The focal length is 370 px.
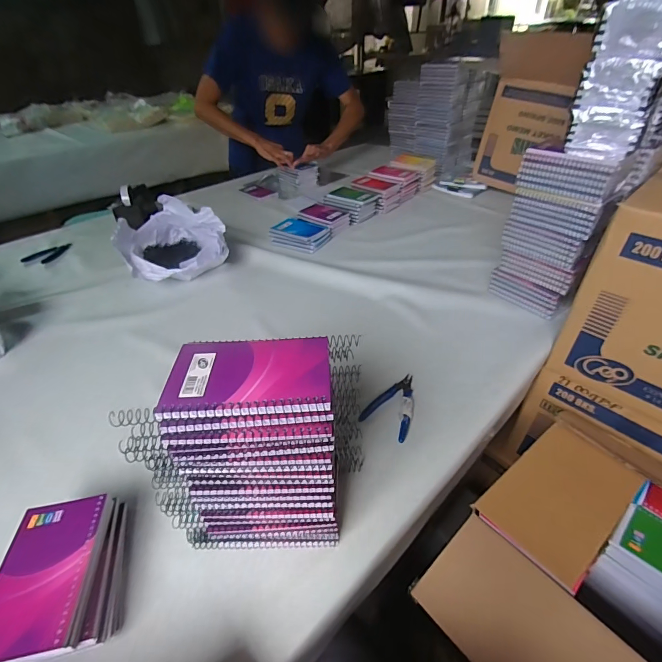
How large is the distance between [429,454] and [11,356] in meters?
0.722

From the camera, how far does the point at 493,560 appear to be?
0.495 m

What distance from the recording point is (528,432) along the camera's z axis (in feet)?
2.483

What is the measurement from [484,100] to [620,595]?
1.444 meters

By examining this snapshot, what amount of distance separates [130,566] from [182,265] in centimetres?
58.8

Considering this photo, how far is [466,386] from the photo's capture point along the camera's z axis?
558mm

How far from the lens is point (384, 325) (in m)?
0.693

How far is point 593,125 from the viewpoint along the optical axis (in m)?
0.542

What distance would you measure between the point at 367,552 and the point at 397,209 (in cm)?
97.9

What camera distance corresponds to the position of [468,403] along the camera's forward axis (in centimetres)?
53.1

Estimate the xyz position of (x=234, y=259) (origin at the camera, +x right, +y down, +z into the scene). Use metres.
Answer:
(-0.241, -0.178, 0.913)

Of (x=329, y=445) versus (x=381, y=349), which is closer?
(x=329, y=445)

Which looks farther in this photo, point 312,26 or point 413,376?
point 312,26

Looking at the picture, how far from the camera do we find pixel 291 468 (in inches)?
11.94

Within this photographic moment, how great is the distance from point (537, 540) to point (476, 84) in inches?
53.35

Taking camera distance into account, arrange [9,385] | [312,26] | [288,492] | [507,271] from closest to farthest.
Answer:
[288,492]
[9,385]
[507,271]
[312,26]

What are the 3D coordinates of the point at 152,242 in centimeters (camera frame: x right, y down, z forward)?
(-44.7, -22.0, 91.3)

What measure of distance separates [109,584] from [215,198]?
113.8cm

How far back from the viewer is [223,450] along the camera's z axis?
289 mm

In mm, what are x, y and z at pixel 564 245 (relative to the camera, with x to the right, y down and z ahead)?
(388, -142, 607)

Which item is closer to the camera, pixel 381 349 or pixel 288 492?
pixel 288 492

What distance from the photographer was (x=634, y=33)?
1.556 feet

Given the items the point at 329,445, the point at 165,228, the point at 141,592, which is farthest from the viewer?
the point at 165,228
